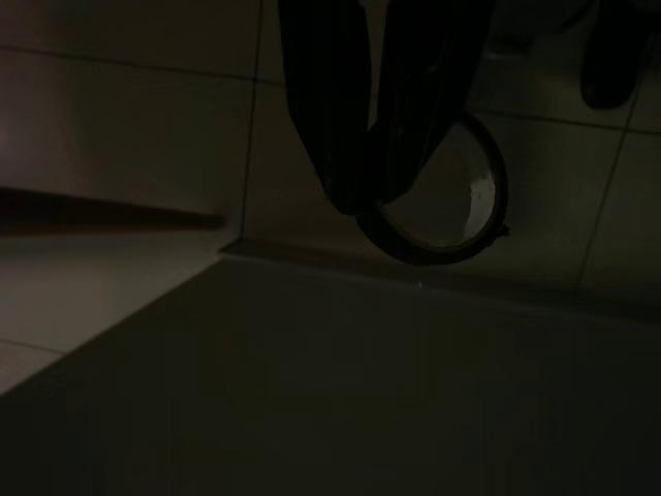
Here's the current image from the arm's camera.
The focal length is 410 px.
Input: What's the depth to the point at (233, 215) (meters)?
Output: It's 0.74 m away.
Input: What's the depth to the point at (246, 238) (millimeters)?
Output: The point at (246, 238) sits about 744 mm away.
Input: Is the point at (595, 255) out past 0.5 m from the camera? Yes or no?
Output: Yes.
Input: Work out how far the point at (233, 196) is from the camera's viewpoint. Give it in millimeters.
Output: Around 733 mm.
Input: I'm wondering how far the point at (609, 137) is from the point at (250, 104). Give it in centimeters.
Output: approx 57 cm
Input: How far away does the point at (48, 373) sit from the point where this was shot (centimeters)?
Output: Looks like 29 cm.
